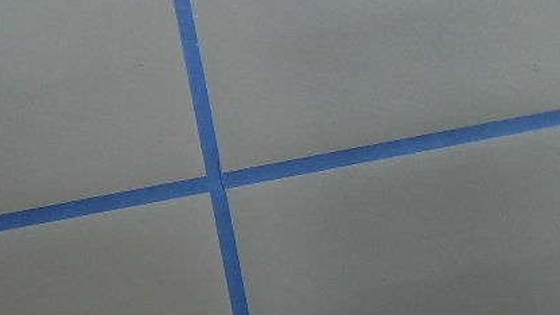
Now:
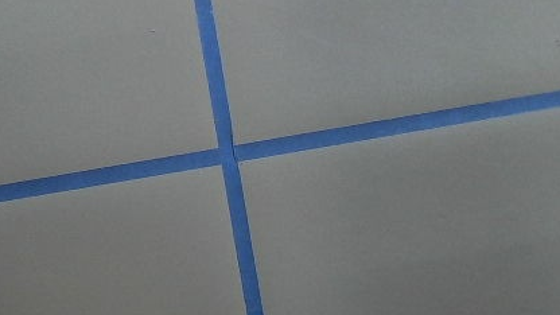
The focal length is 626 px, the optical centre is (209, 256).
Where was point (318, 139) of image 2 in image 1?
[303, 165]
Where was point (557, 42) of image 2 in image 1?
[534, 66]
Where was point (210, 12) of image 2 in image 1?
[196, 45]
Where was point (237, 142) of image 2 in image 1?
[225, 169]
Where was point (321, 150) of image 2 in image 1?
[306, 176]
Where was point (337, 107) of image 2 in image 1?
[320, 133]
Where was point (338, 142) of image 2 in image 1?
[323, 167]
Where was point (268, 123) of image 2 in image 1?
[254, 150]
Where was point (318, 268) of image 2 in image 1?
[305, 291]
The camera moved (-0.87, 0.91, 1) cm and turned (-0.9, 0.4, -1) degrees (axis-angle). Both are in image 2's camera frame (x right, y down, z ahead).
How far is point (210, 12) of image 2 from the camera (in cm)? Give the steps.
Same point in image 1: (196, 45)
Lens distortion: small
With the camera's turn undone = (196, 45) rotated by (0.9, -0.4, 1) degrees = (195, 34)
Parallax in y = 34 − 12 = 22 px
Pixels from centre = 34 − 256 = -222 px
Depth = (focal length × move down − pixels from centre × move ahead) / parallax = (626 × 0.91 − (-222) × 1) / 22 = (569.66 − (-222)) / 22 = 791.66 / 22 = 36.0 cm
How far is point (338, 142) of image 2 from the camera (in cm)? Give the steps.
Same point in image 1: (323, 167)
Lens distortion: small
With the camera's turn undone = (323, 167) rotated by (0.9, -0.4, 1) degrees = (320, 159)
Parallax in x = 320 − 338 = -18 px
Pixels from centre = 320 − 209 = 111 px
Depth = (focal length × move right − pixels from centre × move ahead) / parallax = (626 × (-0.87) − 111 × 1) / (-18) = (-544.62 − 111) / (-18) = -655.62 / (-18) = 36.4 cm
